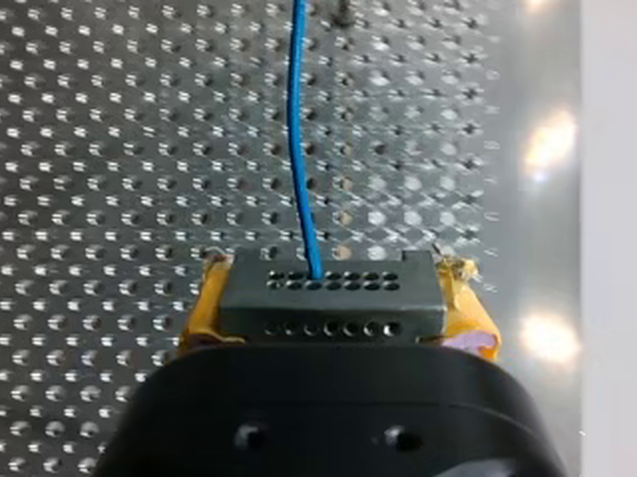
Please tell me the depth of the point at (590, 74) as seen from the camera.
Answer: 35.1cm
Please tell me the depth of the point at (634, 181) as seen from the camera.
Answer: 34.7cm
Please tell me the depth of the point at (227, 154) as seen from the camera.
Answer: 35.1cm
